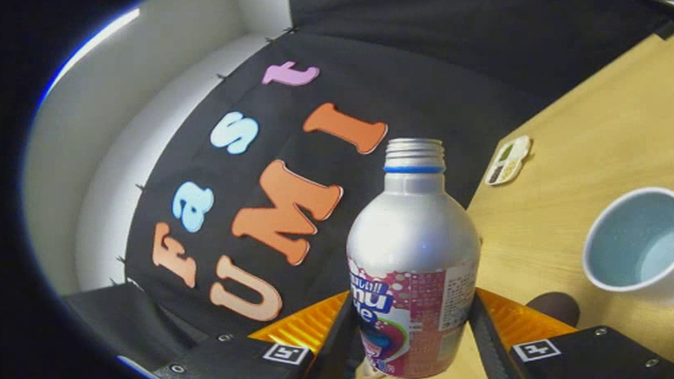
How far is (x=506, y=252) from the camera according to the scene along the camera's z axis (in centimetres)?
32.1

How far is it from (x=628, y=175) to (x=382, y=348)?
27.5cm

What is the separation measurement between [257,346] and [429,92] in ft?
2.55

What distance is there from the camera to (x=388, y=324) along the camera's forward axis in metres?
0.10

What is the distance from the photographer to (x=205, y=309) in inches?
30.12

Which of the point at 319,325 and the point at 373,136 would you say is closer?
the point at 319,325

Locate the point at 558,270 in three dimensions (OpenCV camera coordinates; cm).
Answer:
(22.4, 9.8, 19.6)

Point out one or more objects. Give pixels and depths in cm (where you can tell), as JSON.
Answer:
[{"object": "cup", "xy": [647, 247]}, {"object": "bottle", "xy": [413, 263], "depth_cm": 9.4}, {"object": "table", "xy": [635, 131]}, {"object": "white wall", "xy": [117, 123]}]

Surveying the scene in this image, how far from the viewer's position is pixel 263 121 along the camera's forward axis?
2.583ft

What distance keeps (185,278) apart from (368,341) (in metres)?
0.92

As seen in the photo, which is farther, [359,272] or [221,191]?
[221,191]

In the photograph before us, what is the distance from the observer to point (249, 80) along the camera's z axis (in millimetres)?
842

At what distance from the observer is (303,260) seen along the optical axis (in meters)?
0.72

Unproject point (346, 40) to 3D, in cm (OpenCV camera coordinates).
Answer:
(-0.3, -56.7, 77.1)

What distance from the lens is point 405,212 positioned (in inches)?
4.06

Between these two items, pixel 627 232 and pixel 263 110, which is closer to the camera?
pixel 627 232

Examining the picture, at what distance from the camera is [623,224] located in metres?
0.08

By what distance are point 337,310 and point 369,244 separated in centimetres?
4.4
